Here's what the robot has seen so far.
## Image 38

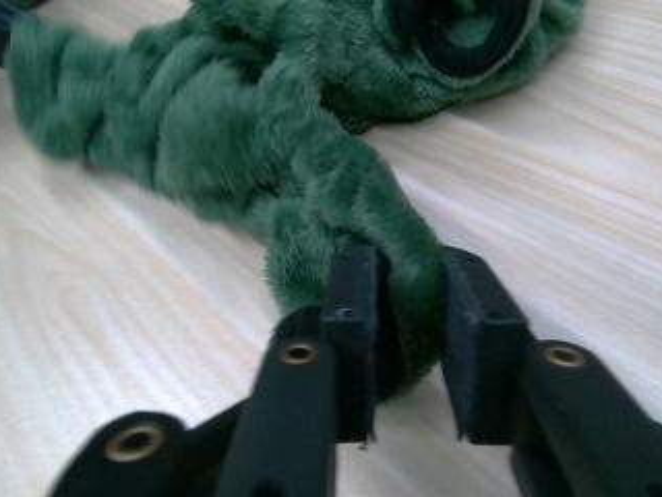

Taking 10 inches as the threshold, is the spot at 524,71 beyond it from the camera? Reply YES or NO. NO
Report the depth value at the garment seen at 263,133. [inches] 5.8
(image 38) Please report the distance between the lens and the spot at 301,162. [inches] 5.2
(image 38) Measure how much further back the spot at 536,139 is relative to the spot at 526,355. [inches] 4.0
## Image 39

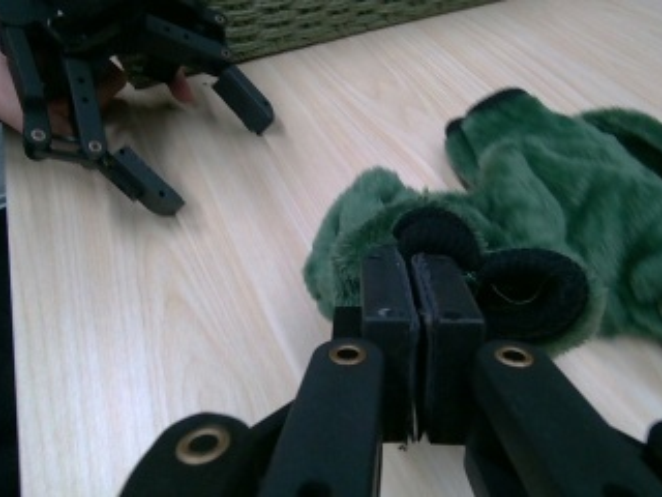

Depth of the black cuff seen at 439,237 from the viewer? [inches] 4.3
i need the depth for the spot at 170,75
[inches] 11.5
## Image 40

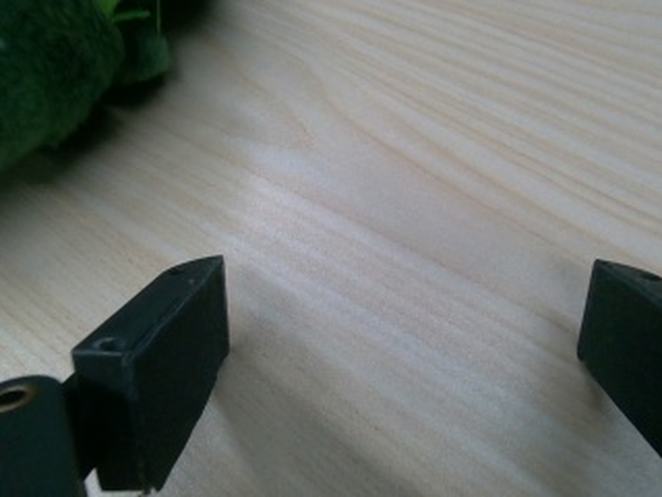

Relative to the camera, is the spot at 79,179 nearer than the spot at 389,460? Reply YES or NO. NO
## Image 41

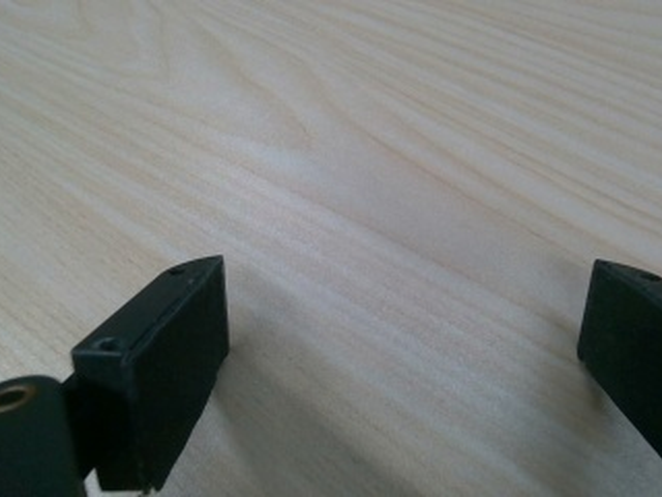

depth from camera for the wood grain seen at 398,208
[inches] 4.7
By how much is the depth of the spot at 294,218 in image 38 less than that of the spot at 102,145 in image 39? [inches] 3.6
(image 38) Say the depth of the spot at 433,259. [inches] 3.7
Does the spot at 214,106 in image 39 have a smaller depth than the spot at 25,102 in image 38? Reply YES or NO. NO
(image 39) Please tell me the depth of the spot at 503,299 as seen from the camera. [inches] 5.0
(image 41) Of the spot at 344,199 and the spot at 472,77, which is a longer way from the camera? spot at 472,77
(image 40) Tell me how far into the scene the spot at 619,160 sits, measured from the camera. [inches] 4.9
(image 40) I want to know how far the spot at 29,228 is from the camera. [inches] 4.9
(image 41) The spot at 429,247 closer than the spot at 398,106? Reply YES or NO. YES
